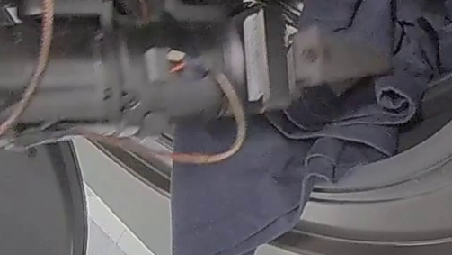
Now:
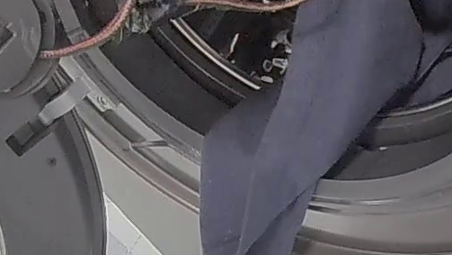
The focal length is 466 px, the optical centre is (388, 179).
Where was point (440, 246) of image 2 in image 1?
[419, 234]
